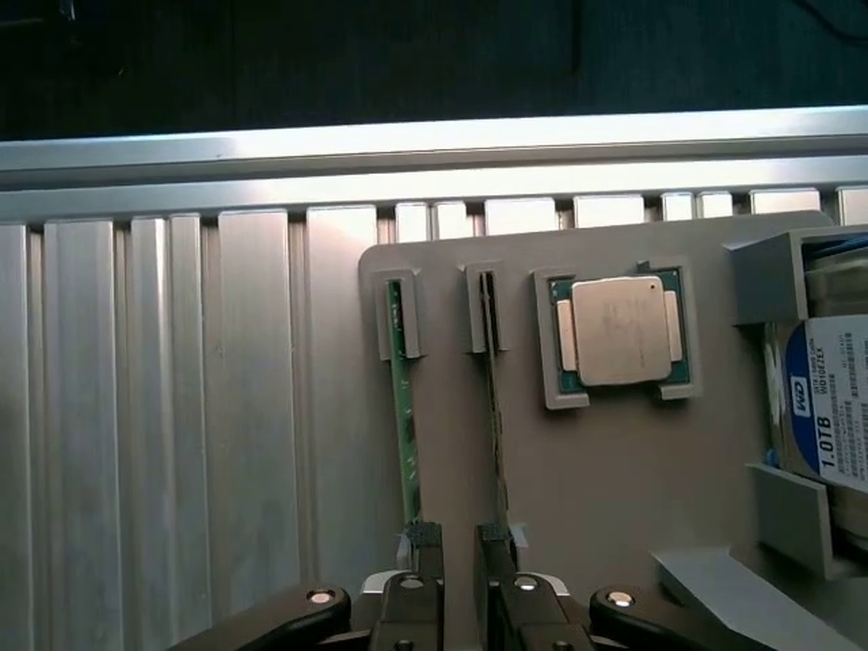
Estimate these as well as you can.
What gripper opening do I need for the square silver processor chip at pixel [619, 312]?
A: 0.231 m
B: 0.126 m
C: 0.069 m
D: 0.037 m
D
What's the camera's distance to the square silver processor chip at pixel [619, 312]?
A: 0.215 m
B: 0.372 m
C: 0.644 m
A
